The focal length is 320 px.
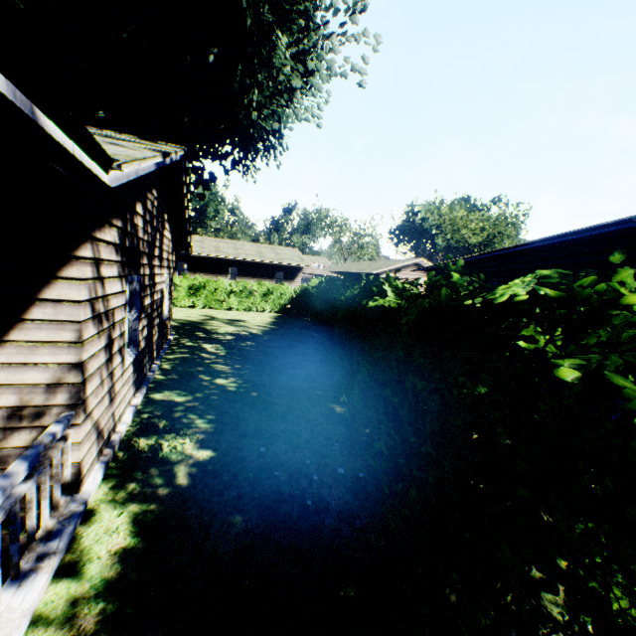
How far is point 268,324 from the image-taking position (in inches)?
763

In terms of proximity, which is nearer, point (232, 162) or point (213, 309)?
point (232, 162)

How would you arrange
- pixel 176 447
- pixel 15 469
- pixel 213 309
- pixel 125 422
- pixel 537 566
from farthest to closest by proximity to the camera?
pixel 213 309
pixel 125 422
pixel 176 447
pixel 15 469
pixel 537 566

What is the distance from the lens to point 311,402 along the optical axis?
24.9 feet

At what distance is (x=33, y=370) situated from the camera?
3.38 m

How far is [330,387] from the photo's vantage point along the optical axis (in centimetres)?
888

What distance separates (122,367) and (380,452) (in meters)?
4.66

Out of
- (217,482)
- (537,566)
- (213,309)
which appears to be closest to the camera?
(537,566)

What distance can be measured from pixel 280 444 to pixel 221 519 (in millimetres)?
1878

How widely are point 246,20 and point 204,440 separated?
11166 millimetres

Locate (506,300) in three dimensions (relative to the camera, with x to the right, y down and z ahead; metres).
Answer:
(1.32, -0.12, 2.23)

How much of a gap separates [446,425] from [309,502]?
2.36m

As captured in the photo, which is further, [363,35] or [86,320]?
[363,35]

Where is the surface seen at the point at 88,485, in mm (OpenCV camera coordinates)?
(-2766, 2022, 3840)

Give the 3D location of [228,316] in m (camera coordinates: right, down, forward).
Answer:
(-5.99, -0.10, 21.19)

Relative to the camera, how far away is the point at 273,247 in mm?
39062

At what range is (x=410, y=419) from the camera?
11.1ft

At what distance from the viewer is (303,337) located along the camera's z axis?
1614 cm

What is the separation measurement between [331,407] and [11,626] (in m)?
5.70

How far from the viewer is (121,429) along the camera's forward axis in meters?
5.19

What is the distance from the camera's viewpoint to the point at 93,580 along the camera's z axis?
290cm

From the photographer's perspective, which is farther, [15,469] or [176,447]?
[176,447]

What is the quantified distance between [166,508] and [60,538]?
103 centimetres
